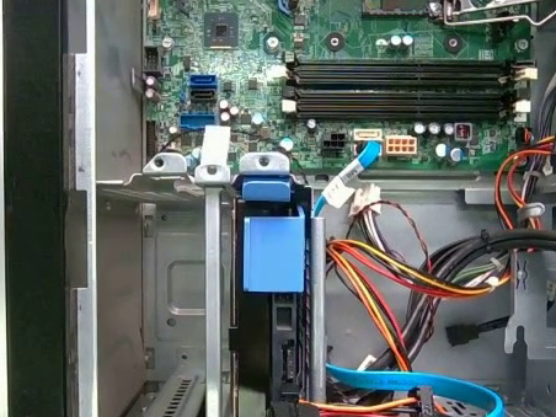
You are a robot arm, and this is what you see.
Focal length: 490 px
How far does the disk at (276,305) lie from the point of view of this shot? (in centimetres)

17.2 centimetres.

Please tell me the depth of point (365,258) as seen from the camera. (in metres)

Roughly 0.254 metres from the viewpoint.

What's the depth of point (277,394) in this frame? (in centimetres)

About 17.0 centimetres from the camera.

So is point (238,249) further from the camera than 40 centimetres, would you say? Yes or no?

no

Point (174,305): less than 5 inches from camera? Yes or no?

no

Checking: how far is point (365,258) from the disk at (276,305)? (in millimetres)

Around 95 millimetres, point to point.

